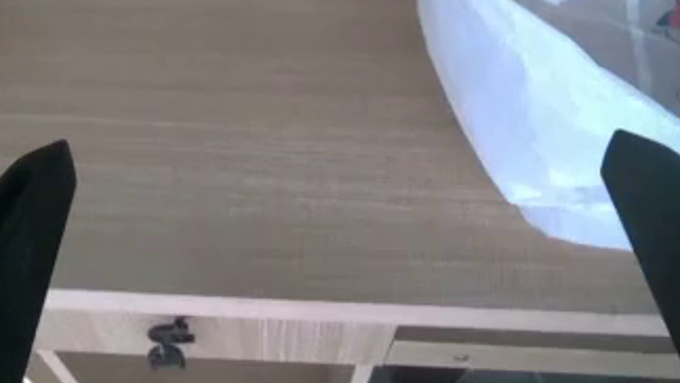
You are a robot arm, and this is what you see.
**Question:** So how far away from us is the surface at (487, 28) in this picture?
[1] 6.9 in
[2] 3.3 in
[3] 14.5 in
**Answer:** [3]

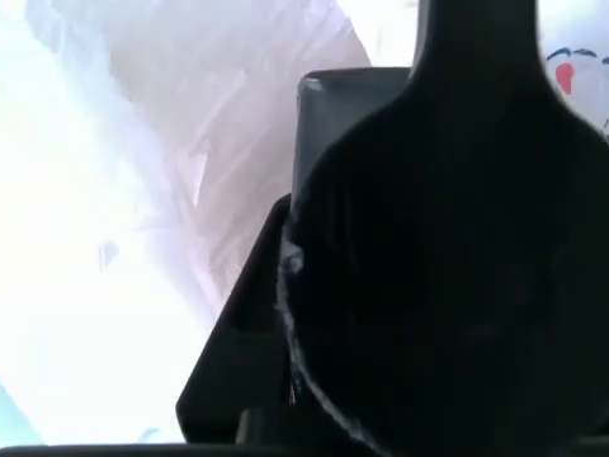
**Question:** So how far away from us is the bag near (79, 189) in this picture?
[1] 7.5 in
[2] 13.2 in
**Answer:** [1]

